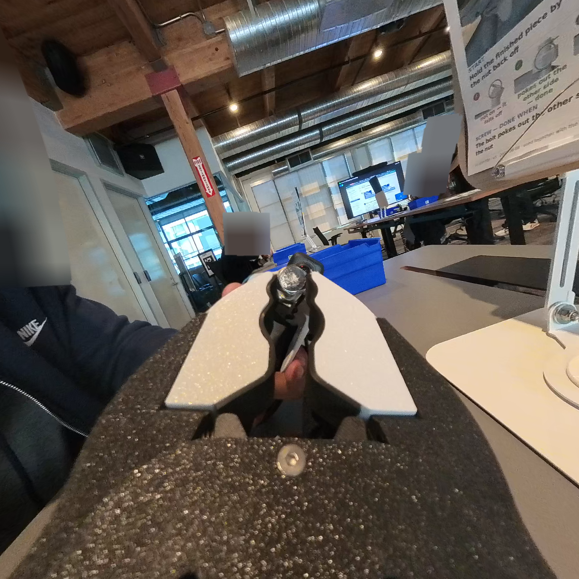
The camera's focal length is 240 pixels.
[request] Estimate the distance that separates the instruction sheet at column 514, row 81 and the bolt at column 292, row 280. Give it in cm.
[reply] roughly 26.3 centimeters
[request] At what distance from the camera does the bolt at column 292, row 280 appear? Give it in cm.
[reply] Depth: 13.5 centimeters.
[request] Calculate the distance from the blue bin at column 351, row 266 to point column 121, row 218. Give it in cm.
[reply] Approximately 382.2 centimeters.
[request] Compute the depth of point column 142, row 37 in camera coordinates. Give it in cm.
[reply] Maybe 224.7 centimeters.
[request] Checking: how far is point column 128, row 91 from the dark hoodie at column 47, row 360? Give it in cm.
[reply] Approximately 357.6 centimeters.
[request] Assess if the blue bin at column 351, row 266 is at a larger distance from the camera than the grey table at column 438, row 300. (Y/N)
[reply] Y
